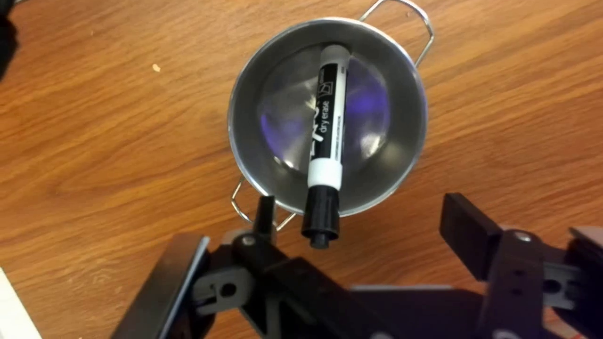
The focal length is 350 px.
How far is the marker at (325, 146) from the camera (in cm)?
19.8
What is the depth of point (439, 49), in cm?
22.2
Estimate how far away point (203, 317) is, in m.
0.111
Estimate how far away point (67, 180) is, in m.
0.262
